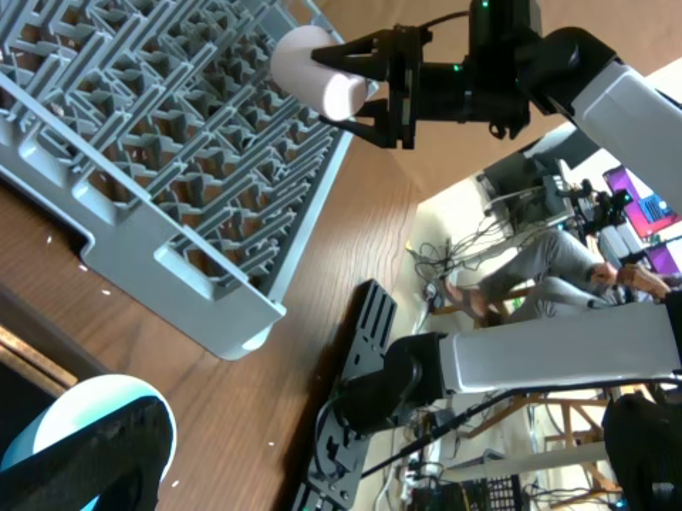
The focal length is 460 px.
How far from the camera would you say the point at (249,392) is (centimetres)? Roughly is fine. About 46 centimetres.
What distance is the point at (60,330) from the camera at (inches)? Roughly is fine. Roughly 14 inches.
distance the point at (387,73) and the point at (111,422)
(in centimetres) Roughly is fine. Estimated: 40 centimetres.
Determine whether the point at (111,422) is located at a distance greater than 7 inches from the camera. No.
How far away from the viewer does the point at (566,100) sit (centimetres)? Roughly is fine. It's 38 centimetres away.
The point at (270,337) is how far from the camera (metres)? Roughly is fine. The camera is 0.51 metres from the point at (270,337).
